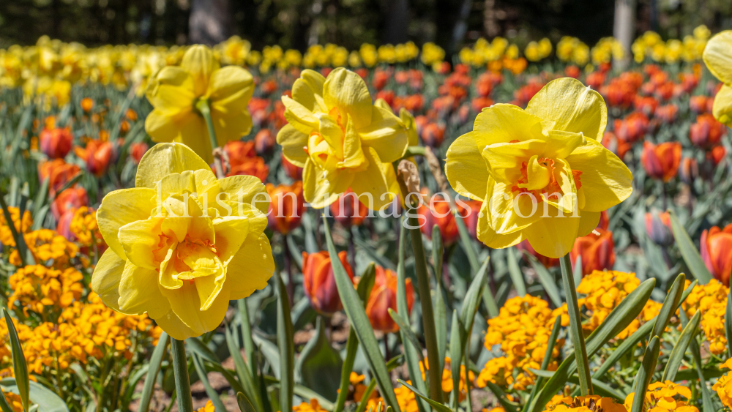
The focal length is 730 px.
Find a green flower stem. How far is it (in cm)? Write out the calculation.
Location: (427, 312)
Endpoints: (413, 217), (438, 402)
Apparent span = √((438 − 413)² + (402 − 217)²) = 187 px
True span ≈ 9.5 cm
Distance = focal length × true span ÷ apparent span = 730 × 9.5 ÷ 187 = 37.1 cm
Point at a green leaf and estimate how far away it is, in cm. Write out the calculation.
Location: (320, 364)
Endpoints: (318, 317), (325, 397)
Apparent span = √((325 − 318)² + (397 − 317)²) = 80 px
True span ≈ 5.9 cm
Distance = focal length × true span ÷ apparent span = 730 × 5.9 ÷ 80 = 53.8 cm
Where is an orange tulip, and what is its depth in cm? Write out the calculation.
Location: (386, 300)
Endpoints: (381, 331), (391, 271)
Apparent span = √((391 − 381)² + (331 − 271)²) = 61 px
True span ≈ 4.2 cm
Distance = focal length × true span ÷ apparent span = 730 × 4.2 ÷ 61 = 50.3 cm
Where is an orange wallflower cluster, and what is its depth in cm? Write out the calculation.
Location: (520, 342)
Endpoints: (497, 384), (543, 300)
Apparent span = √((543 − 497)² + (384 − 300)²) = 96 px
True span ≈ 5.5 cm
Distance = focal length × true span ÷ apparent span = 730 × 5.5 ÷ 96 = 41.8 cm
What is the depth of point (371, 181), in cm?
36.4
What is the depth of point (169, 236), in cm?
29.5
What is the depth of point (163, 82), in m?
0.44
